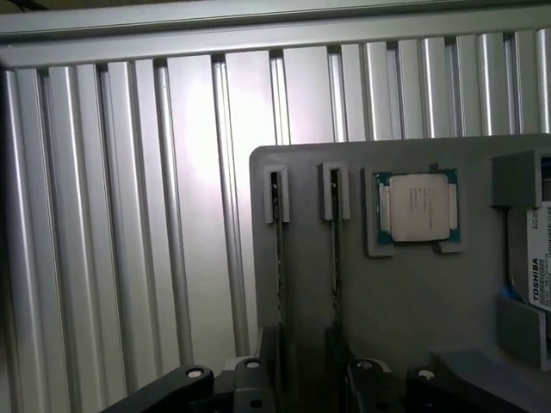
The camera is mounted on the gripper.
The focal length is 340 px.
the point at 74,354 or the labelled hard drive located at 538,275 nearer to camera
the labelled hard drive located at 538,275
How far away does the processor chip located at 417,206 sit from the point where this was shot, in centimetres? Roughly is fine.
21 cm
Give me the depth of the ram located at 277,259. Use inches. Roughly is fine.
9 in
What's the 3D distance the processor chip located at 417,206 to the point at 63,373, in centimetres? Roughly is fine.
26 cm
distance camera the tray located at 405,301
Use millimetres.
227 mm
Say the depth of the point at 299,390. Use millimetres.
217 mm
